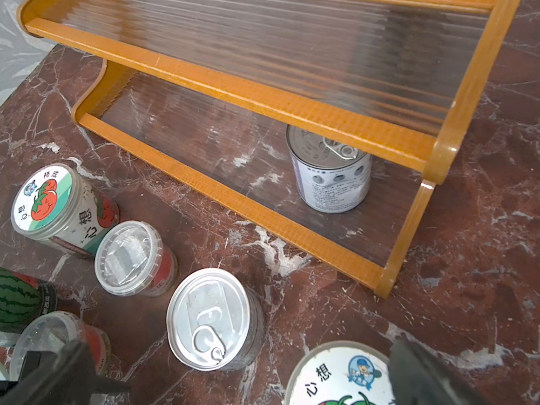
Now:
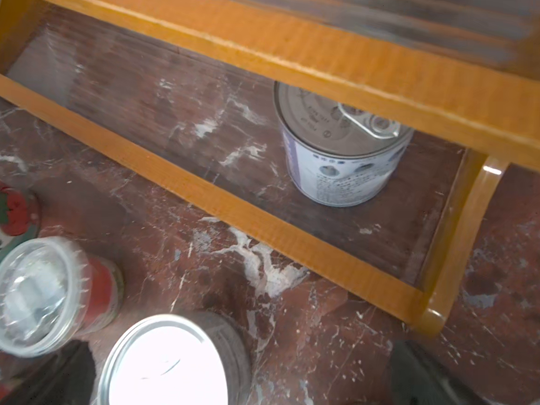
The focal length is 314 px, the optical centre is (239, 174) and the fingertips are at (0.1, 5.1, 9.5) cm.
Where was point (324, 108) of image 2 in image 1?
[315, 142]
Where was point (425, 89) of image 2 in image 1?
[369, 133]
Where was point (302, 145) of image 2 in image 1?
[301, 162]
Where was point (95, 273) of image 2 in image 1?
[163, 249]
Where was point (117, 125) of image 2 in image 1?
[179, 156]
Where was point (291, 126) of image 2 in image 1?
[295, 151]
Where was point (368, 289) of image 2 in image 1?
[348, 266]
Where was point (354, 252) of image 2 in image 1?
[342, 244]
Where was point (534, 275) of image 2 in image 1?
[467, 265]
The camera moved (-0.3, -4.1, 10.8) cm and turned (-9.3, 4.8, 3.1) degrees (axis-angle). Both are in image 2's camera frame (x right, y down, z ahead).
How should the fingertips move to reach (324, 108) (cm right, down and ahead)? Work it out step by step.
In image 1: (315, 142)
Lens distortion: small
Without the rotation = (315, 142) rotated by (9.3, -4.8, -3.1) degrees = (286, 87)
Parallax in x = 286 - 324 = -38 px
Pixels from centre = 286 - 239 = 47 px
Depth = (focal length · move right - pixels from centre · move ahead) / parallax = (314 · (-0.3) - 47 · 10.8) / (-38) = (-94.2 - 507.6) / (-38) = -601.8 / (-38) = 15.8 cm
Right of the camera ≈ 4.3 cm
Down from the camera ≈ -3.1 cm
Offset = (right, down, depth) - fingertips = (4.3, -3.1, 15.8) - (0.1, 5.1, 9.5) = (4.2, -8.2, 6.3) cm
Between the fingers? no
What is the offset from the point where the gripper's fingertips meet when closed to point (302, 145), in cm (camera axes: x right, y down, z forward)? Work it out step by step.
In image 1: (301, 162)
Lens distortion: small
Without the rotation = (301, 162) rotated by (9.3, -4.8, -3.1) degrees = (273, 108)
Parallax in y = 108 - 145 = -37 px
Pixels from centre = 108 - 174 = -66 px
Depth = (focal length · move down - pixels from centre · move ahead) / parallax = (314 · (-4.1) - (-66) · 10.8) / (-37) = (-1287.4 - (-712.8)) / (-37) = -574.6 / (-37) = 15.5 cm
Right of the camera = (x - centre x) · depth / focal length = (302 - 239) · 15.5 / 314 = 3.1 cm
Down from the camera = (y - centre y) · depth / focal length = (145 - 174) · 15.5 / 314 = -1.4 cm
Offset = (right, down, depth) - fingertips = (3.1, -1.4, 15.5) - (0.1, 5.1, 9.5) = (3.0, -6.5, 6.0) cm
Between the fingers? no
